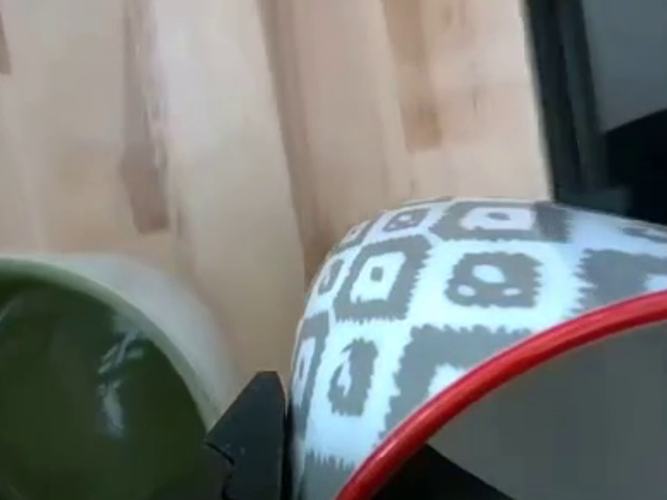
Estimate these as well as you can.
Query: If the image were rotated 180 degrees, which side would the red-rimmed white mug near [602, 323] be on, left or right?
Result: Left
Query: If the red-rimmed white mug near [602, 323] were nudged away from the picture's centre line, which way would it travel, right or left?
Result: Right
